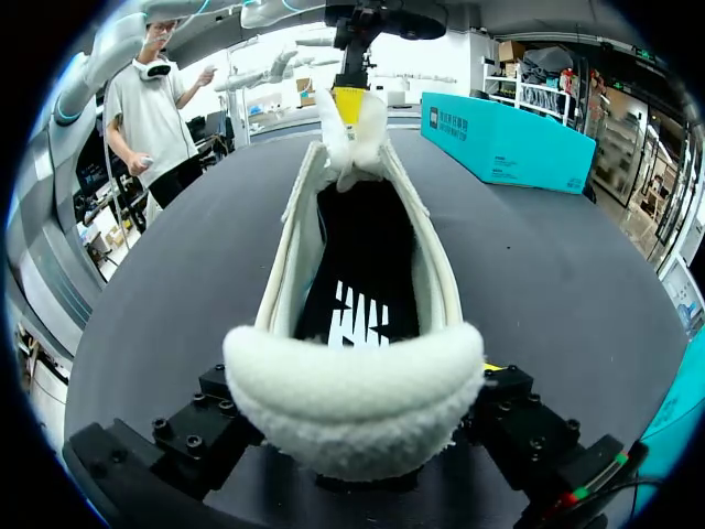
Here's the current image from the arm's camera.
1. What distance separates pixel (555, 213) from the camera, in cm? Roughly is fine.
27 cm
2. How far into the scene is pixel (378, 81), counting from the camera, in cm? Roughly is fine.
278 cm
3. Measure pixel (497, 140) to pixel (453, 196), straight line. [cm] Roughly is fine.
13 cm
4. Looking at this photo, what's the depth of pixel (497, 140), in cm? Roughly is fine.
27 cm
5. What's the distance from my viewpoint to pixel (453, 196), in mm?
288 mm
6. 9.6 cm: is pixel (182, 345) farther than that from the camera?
yes
